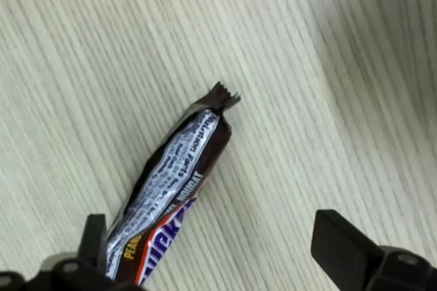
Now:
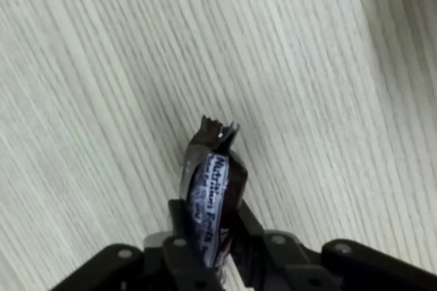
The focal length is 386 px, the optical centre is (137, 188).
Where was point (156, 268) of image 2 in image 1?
on the gripper
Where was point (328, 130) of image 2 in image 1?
[296, 159]
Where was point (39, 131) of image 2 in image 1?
[30, 159]
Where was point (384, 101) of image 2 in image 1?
[344, 133]
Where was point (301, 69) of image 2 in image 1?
[267, 104]
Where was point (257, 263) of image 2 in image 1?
on the gripper
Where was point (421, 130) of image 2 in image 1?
[381, 159]
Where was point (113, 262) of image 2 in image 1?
on the gripper
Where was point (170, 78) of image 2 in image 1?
[150, 111]
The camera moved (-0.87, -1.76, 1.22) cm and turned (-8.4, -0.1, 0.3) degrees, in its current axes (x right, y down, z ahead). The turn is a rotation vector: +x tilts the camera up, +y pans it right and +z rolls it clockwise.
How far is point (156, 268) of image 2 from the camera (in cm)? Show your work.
Match in image 1: it moves with the camera, so can't triangulate
Estimated depth ≈ 12.3 cm
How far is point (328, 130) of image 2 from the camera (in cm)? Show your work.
Match in image 1: (296, 159)
Lens distortion: small
With the camera's turn undone = (296, 159) rotated by (8.4, 0.1, -0.3) degrees = (300, 100)
Disparity in y = 100 − 130 = -30 px
Pixels from centre = 100 − 188 = -88 px
Depth = (focal length × move down − pixels from centre × move ahead) ÷ disparity = (386 × (-1.76) − (-88) × 1.22) ÷ (-30) = (-679.36 − (-107.36)) ÷ (-30) = -572 ÷ (-30) = 19.1 cm
